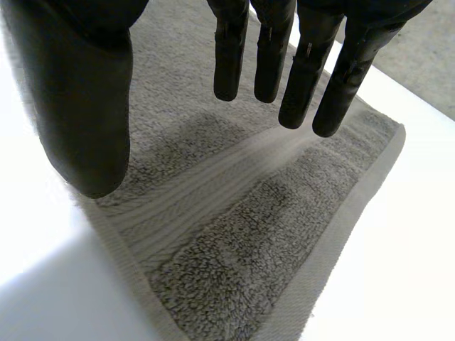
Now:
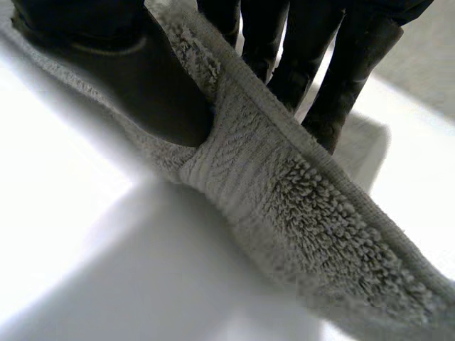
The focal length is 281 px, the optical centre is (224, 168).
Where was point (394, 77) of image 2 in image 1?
[409, 81]
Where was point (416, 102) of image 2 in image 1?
[429, 107]
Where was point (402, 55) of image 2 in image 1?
[419, 59]
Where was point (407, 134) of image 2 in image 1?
[421, 134]
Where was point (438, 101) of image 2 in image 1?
[451, 108]
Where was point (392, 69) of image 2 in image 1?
[408, 73]
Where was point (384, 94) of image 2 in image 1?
[399, 96]
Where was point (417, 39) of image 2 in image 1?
[436, 44]
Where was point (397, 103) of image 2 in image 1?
[411, 105]
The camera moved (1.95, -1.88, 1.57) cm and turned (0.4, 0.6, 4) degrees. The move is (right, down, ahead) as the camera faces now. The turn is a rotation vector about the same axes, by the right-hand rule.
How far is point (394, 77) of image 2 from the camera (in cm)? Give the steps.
Match in image 1: (409, 81)
Lens distortion: small
Without the rotation = (409, 81) rotated by (-0.4, -0.6, -4) degrees = (398, 71)
Disparity in y = 71 − 77 = -6 px, too small to triangulate
Depth by eye ≈ 62.6 cm
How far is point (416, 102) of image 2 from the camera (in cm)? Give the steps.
Match in image 1: (429, 107)
Lens distortion: small
Without the rotation = (429, 107) rotated by (-0.4, -0.6, -4) degrees = (420, 96)
Disparity in y = 96 − 102 = -6 px, too small to triangulate
Depth by eye ≈ 59.7 cm
